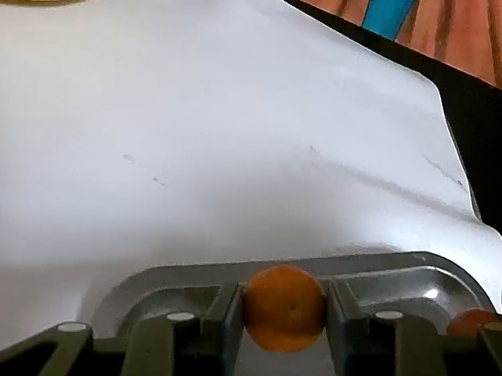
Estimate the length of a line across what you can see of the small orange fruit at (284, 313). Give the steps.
Actual span ≈ 2.7 cm
Edge pixels: (284, 264), (284, 352)
Apparent span = 352 - 264 = 88 px
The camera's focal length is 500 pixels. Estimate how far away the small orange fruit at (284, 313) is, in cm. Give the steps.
Depth = focal length * actual span / apparent span = 500 * 2.7 / 88 = 15.3 cm
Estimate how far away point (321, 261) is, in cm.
23.6
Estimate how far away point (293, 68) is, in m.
0.400
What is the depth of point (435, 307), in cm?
25.6
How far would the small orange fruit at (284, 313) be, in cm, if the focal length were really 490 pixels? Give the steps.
Depth = focal length * actual span / apparent span = 490 * 2.7 / 88 = 15.0 cm
